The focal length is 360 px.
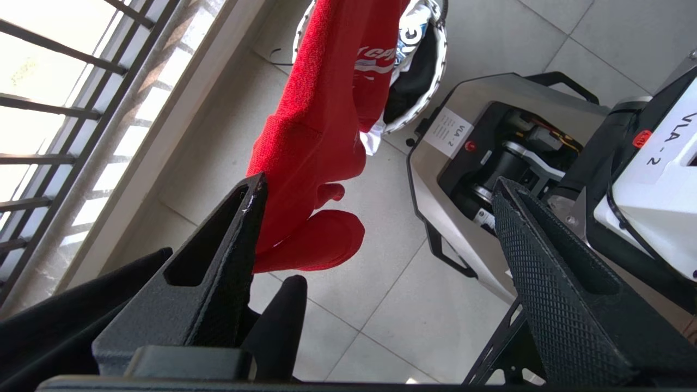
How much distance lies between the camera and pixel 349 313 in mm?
1309

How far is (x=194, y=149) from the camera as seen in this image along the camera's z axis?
4.130 feet

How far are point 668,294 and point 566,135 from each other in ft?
2.375

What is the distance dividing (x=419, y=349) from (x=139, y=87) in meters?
1.244

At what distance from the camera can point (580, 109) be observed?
3.101 ft

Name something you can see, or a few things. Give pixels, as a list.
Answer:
- sill (180,108)

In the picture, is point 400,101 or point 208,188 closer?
point 400,101

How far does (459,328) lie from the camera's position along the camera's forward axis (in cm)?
129.3

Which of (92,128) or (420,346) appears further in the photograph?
(420,346)

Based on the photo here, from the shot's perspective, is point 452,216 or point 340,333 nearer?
point 452,216

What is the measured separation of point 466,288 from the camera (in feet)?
4.174

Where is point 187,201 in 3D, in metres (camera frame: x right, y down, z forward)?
(-0.581, -0.001, 1.287)

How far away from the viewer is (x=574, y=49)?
1189 mm

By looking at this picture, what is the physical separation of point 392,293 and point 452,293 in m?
0.216

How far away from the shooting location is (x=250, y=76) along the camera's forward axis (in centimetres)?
121.5

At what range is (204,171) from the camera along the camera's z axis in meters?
1.269

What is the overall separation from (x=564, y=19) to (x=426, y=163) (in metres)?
0.766

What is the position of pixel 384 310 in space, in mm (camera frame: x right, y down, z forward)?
(138, 400, 1300)
